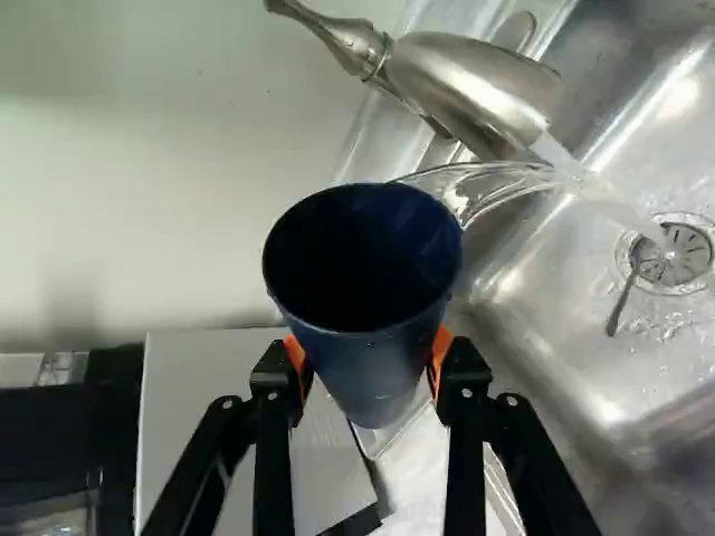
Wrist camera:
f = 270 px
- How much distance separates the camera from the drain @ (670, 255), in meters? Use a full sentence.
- The camera sees the drain @ (670, 255) at a depth of 0.352 meters.
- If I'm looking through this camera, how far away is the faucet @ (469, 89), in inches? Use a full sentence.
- From where the picture was taken, the faucet @ (469, 89) is about 5.4 inches away.
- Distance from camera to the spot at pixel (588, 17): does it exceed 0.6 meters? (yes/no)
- No
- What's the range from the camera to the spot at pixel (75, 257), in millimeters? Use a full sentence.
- From the lens, the spot at pixel (75, 257) is about 376 millimeters away.
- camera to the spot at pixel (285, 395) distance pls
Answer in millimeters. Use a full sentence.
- Seen from the camera, the spot at pixel (285, 395) lies at a depth of 123 millimeters.
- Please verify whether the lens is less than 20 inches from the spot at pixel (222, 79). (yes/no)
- Yes
